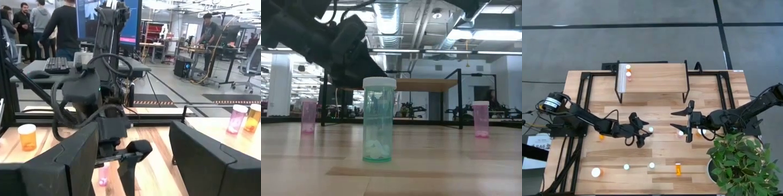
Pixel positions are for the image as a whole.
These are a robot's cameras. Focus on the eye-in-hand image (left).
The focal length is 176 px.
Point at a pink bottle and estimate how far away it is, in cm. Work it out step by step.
Position in the image: (236, 118)
Edge pixels: (233, 133), (241, 105)
Span in the image = √((241 - 233)² + (133 - 105)²) = 29 px
Real span ≈ 6.4 cm
Distance from the camera = focal length · real span / span in the image = 176 · 6.4 / 29 = 38.8 cm
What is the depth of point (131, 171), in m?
0.305
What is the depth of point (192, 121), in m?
0.429
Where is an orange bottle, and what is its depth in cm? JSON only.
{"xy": [253, 117], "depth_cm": 39.8}
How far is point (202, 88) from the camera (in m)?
4.146
